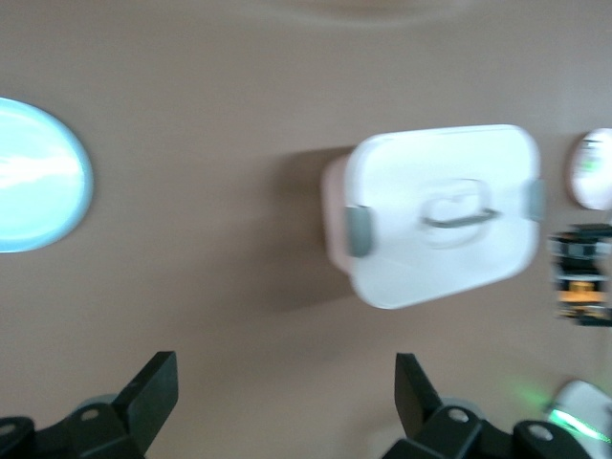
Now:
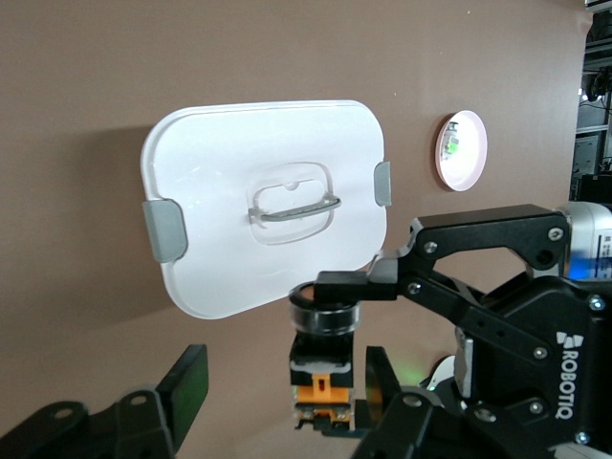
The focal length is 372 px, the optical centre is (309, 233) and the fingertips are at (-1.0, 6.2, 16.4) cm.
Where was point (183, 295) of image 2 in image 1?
[364, 286]
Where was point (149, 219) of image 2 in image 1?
[345, 222]
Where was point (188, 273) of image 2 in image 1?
[372, 267]
